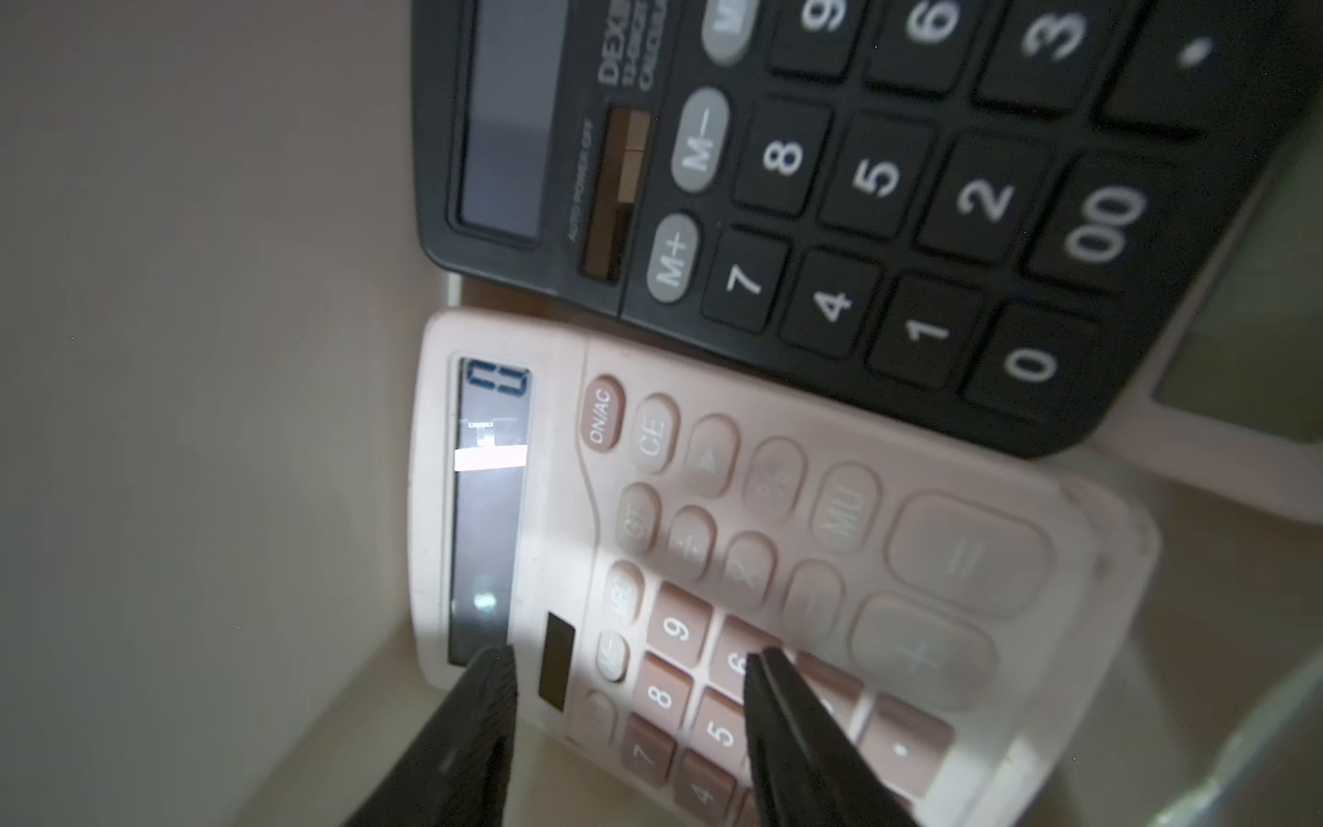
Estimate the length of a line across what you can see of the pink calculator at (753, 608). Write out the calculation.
Real size ≈ 14.8 cm
Edges: (409, 509), (1087, 704)
Size in the image = sqrt((1087 - 409)^2 + (704 - 509)^2) = 705 px
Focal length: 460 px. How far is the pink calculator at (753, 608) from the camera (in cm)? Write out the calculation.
Distance = focal length * real size / size in the image = 460 * 14.8 / 705 = 9.7 cm
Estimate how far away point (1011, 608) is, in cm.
8.1
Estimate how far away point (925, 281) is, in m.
0.080
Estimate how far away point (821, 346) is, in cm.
8.9
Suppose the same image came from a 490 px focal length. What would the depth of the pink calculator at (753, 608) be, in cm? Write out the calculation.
Distance = focal length * real size / size in the image = 490 * 14.8 / 705 = 10.3 cm
